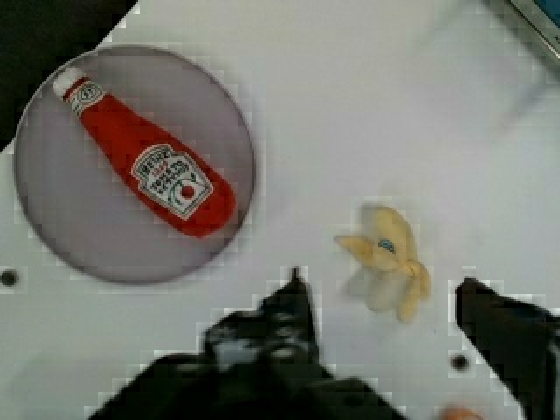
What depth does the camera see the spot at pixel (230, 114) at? 55.5 centimetres.
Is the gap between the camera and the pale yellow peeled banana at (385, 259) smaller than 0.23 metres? No.
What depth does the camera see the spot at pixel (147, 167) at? 49.4 centimetres.
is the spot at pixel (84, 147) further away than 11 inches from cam Yes.
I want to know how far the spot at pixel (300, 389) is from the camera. 9.1 centimetres.
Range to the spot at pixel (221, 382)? 10.8 centimetres.
